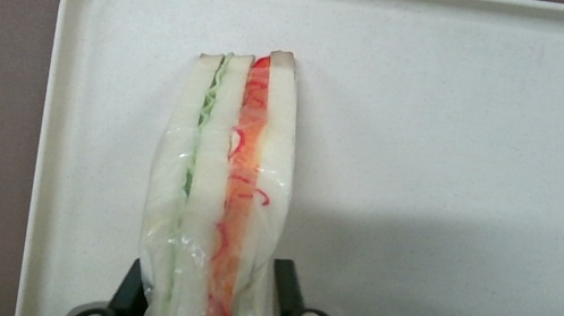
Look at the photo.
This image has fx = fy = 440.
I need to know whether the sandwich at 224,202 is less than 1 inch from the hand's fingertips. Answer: No
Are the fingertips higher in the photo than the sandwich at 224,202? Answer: No
